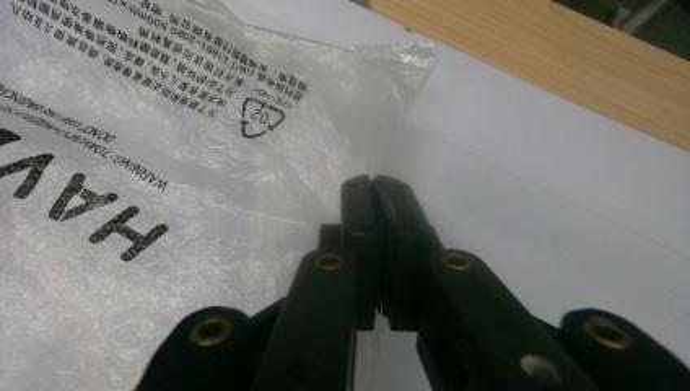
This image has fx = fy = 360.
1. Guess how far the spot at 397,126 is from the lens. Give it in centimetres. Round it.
approximately 13 centimetres
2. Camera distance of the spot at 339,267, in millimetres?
approximately 70 millimetres
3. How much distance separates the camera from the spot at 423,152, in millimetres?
approximately 134 millimetres
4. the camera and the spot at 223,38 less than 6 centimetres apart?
nope
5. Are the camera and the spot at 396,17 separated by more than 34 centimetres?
nope
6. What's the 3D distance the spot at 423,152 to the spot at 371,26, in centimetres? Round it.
approximately 7 centimetres
